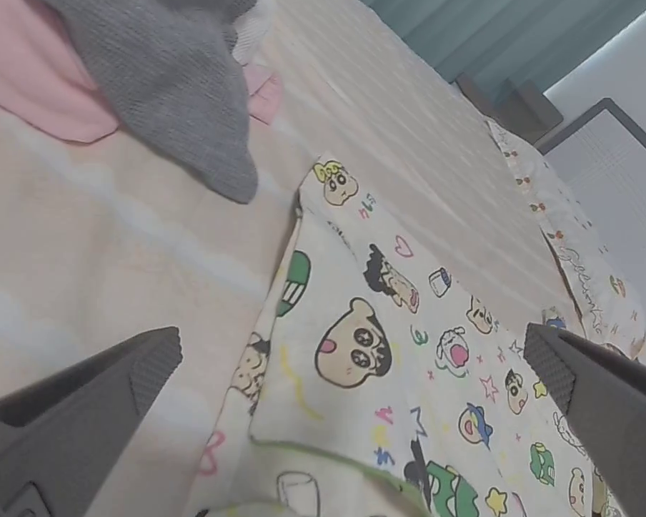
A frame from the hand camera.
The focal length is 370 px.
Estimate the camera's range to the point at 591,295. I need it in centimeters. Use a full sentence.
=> From the viewpoint of this photo, the point at 591,295 is 67.2 centimeters away.
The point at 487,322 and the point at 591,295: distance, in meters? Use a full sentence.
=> The point at 591,295 lies at a distance from the point at 487,322 of about 0.498 meters.
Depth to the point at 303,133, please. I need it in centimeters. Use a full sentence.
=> The camera sees the point at 303,133 at a depth of 31.7 centimeters.
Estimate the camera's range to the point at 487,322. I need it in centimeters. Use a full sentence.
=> The range from the camera to the point at 487,322 is 35.8 centimeters.
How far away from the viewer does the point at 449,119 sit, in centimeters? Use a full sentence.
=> From the viewpoint of this photo, the point at 449,119 is 78.3 centimeters away.
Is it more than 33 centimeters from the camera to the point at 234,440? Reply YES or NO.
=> NO
